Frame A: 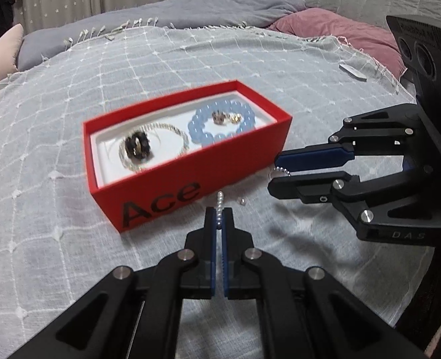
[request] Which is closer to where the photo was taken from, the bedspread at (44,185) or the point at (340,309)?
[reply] The point at (340,309).
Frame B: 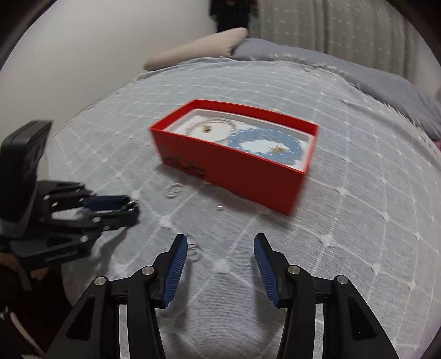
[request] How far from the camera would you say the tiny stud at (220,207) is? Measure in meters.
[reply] 0.173 m.
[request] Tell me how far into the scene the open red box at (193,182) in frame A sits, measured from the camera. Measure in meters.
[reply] 0.160 m.
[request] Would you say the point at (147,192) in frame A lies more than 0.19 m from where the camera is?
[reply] No.
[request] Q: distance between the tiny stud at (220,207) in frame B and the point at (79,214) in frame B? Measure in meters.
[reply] 0.208 m.
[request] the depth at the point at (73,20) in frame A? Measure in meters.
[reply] 1.160 m.
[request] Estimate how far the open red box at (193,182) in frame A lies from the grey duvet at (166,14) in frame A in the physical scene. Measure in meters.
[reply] 0.854 m.
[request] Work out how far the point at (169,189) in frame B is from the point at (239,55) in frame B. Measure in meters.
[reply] 0.882 m.
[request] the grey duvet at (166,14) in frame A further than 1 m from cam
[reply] No.
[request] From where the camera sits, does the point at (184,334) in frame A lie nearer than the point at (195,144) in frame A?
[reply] Yes.
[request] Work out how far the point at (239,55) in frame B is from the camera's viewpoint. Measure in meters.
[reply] 0.668 m.
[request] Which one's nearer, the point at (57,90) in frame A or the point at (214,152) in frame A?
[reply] The point at (214,152) in frame A.
